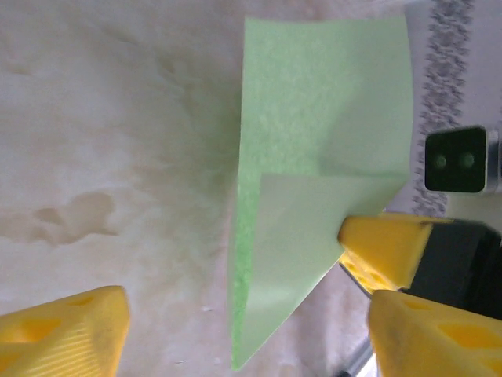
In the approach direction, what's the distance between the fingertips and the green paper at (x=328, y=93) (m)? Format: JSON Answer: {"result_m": 0.118}
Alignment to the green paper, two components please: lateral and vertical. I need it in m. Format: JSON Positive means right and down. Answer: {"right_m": 0.046, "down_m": -0.044}
